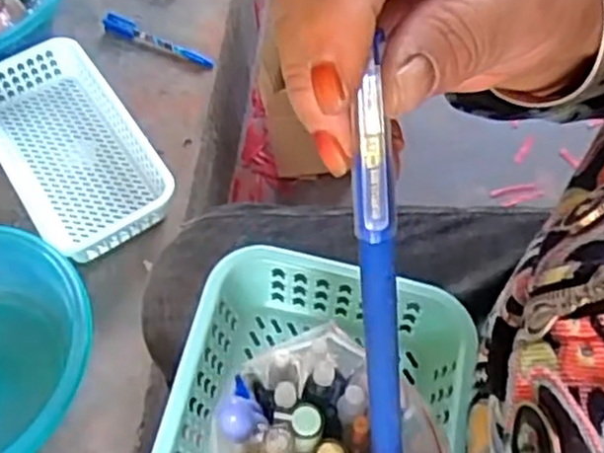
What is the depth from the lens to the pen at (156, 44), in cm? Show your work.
Edge pixels: (102, 19), (214, 66)
True size across the view ≈ 14.4 cm
Apparent size = √((214 - 102)² + (66 - 19)²) = 121 px
Focal length ≈ 740 px
Distance from the camera = focal length × true size / apparent size = 740 × 14.4 / 121 = 88.1 cm
